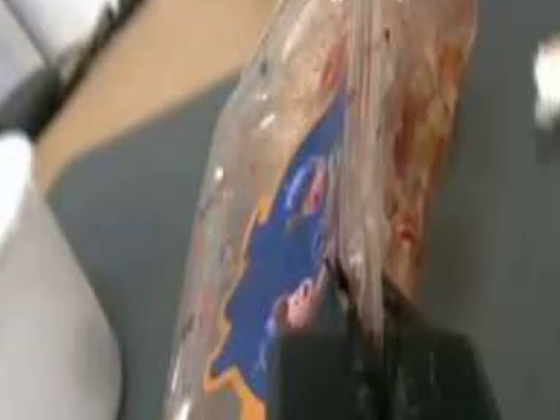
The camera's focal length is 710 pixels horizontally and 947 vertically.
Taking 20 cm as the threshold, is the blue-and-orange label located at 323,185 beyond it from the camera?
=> No.
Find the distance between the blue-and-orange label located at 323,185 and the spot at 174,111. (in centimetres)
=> 40.5
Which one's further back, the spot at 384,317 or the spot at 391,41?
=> spot at 391,41
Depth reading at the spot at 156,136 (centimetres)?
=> 54.3
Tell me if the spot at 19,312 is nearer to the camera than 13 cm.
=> No.
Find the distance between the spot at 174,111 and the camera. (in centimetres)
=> 55.5
